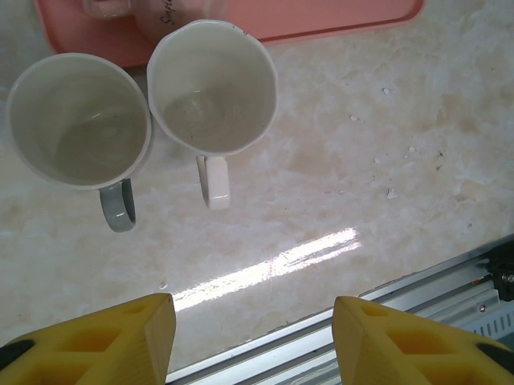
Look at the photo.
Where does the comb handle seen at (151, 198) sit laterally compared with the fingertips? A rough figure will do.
not in this picture
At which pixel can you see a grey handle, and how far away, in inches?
(117, 208), 8in
